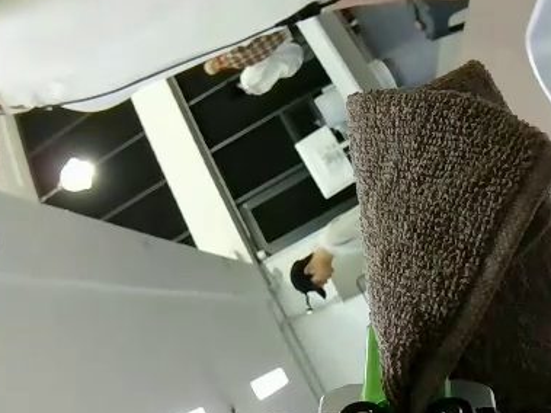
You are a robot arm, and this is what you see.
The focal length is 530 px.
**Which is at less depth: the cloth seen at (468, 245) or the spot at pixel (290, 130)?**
the cloth seen at (468, 245)

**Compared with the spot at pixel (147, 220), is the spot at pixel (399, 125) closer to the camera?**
yes

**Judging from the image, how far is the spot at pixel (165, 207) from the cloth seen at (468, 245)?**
about 19.1 ft

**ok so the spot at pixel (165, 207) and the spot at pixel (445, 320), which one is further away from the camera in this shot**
the spot at pixel (165, 207)

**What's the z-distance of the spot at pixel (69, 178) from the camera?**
about 17.0 ft

